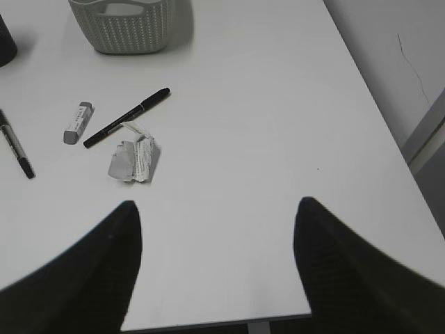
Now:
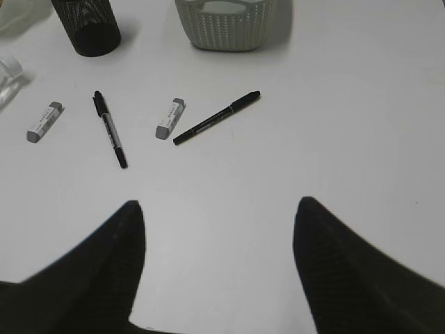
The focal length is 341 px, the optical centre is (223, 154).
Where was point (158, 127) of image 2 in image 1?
[66, 132]
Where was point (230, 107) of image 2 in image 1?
[141, 105]
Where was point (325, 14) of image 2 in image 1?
[222, 16]
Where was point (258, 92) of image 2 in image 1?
[167, 89]
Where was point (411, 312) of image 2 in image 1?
on the gripper
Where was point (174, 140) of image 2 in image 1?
[85, 143]
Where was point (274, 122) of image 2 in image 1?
[185, 116]
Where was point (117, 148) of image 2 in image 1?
[21, 158]
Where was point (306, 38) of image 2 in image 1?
[208, 38]
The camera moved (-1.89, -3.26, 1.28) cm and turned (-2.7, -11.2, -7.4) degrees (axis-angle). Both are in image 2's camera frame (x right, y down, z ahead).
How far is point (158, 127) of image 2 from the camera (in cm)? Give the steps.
Match in image 1: (66, 132)
Lens distortion: small
Corrected for the turn = (66, 132) rotated by (2.7, 11.2, 7.4) degrees = (145, 103)
Shift in y = 103 - 127 = -24 px
Pixels from centre = 103 - 154 = -51 px
Depth = (focal length * move down - pixels from centre * move ahead) / shift = (341 * (-3.26) - (-51) * 1.28) / (-24) = (-1111.66 - (-65.28)) / (-24) = -1046.38 / (-24) = 43.6 cm
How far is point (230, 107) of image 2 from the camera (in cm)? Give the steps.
Match in image 1: (141, 105)
Lens distortion: small
Corrected for the turn = (141, 105) rotated by (2.7, 11.2, 7.4) degrees = (216, 84)
Shift in y = 84 - 107 = -23 px
Pixels from centre = 84 - 154 = -70 px
Depth = (focal length * move down - pixels from centre * move ahead) / shift = (341 * (-3.26) - (-70) * 1.28) / (-23) = (-1111.66 - (-89.6)) / (-23) = -1022.06 / (-23) = 44.4 cm
